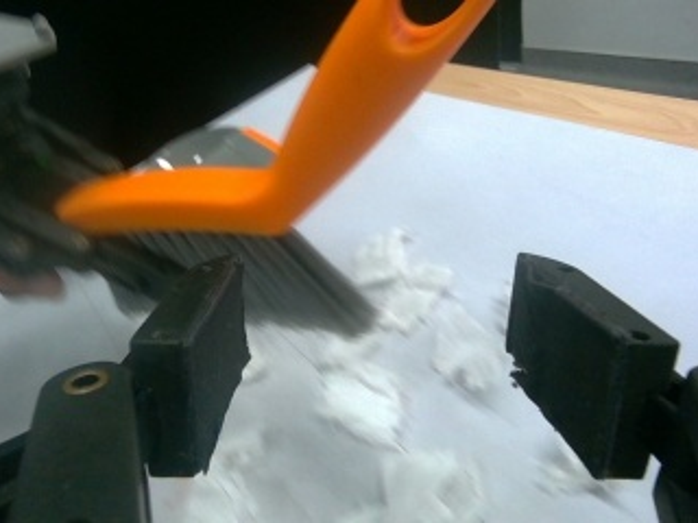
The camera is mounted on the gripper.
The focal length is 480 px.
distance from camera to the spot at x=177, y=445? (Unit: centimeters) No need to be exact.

About 7 cm.

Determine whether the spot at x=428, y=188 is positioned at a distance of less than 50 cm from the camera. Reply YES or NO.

YES.

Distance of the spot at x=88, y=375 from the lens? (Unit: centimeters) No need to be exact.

About 7 cm.

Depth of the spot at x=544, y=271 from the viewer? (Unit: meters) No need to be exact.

About 0.09 m.

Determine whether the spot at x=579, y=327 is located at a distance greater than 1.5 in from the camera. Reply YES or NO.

YES.

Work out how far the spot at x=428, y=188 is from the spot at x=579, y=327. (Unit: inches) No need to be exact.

About 13 in.

